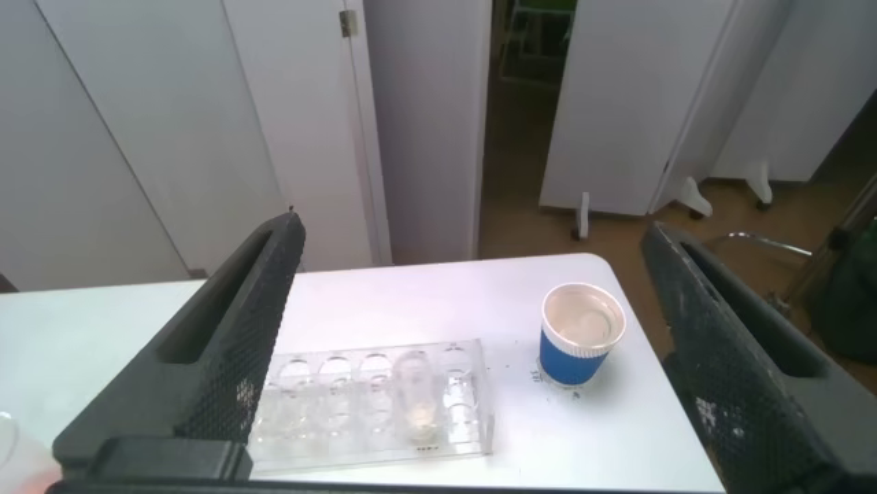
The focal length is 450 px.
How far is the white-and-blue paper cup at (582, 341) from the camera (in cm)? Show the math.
Actual size ≈ 9.8 cm
Opposite edges: (580, 383), (586, 284)
Size in pixels = √((586 - 580)² + (383 - 284)²) = 99 px
Distance = focal length × actual size / size in pixels = 450 × 9.8 / 99 = 44.5 cm
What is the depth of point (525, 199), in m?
1.798
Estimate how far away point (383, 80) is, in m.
1.073
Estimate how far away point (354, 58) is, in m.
0.836
